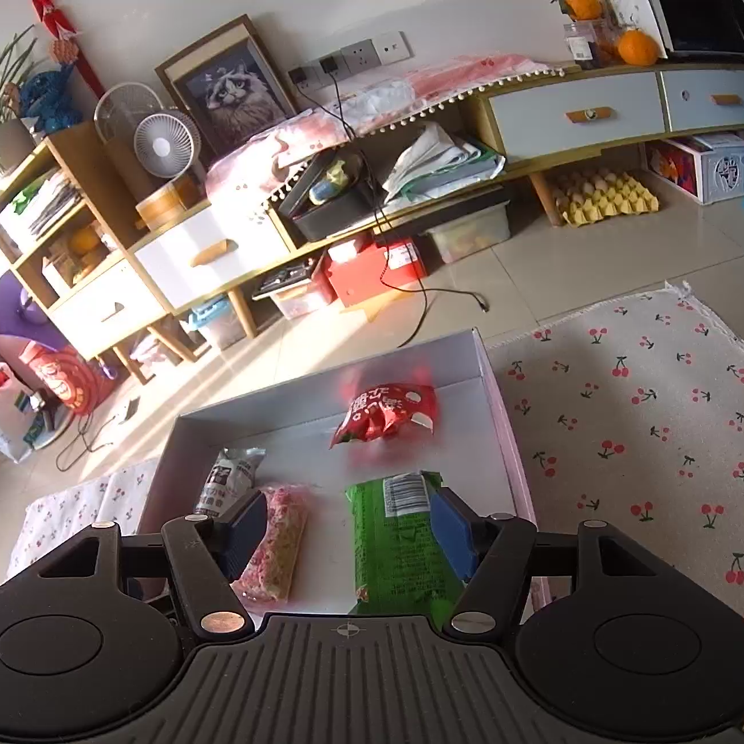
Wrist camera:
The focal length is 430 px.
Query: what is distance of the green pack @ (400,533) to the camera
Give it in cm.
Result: Looks like 18.2 cm.
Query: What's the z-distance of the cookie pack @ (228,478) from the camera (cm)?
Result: The camera is 28.6 cm from the cookie pack @ (228,478).
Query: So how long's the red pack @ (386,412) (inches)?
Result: Approximately 2.5 in.
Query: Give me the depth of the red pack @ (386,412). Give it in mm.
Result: I'd estimate 271 mm.
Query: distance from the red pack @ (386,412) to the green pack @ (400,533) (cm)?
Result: My estimate is 10.2 cm.
